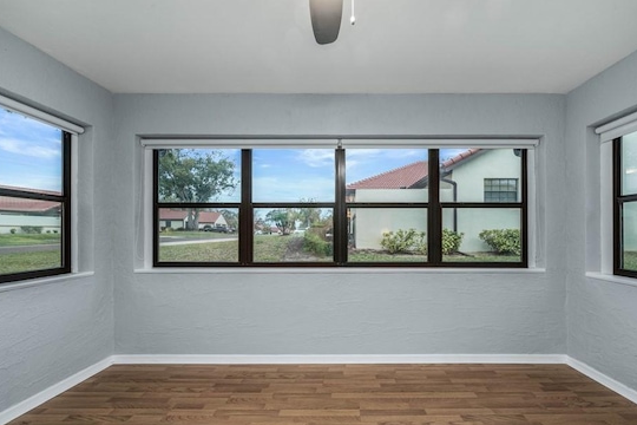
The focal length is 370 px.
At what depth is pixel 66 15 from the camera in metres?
2.37

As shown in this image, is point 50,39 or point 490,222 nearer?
point 50,39

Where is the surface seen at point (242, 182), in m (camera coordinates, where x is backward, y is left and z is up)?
(-3.77, 0.75, 0.30)

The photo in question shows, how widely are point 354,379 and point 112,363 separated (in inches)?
90.1

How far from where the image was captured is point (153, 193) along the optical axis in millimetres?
3837

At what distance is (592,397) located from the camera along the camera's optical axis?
2619 millimetres

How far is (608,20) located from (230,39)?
2.39 meters

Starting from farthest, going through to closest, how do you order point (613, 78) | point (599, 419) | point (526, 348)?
point (526, 348), point (613, 78), point (599, 419)

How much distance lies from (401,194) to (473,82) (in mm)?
1194

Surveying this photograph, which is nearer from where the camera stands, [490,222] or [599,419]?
[599,419]

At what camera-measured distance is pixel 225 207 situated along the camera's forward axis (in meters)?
3.78

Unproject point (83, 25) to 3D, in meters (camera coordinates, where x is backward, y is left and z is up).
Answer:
(-2.47, 1.47, 1.17)

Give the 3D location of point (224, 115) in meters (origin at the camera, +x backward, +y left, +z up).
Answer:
(-3.60, 0.88, 0.92)

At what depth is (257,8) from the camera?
2.23 metres

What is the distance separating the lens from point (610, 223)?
119 inches

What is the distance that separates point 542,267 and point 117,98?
437 cm

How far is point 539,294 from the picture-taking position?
336cm

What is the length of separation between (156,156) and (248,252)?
4.39ft

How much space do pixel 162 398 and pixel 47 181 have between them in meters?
1.96

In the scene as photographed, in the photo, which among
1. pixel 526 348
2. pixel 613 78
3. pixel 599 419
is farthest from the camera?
pixel 526 348

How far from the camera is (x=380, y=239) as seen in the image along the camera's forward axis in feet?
12.1

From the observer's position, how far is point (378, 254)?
3.67 meters

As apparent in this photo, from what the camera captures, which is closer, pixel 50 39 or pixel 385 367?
pixel 50 39
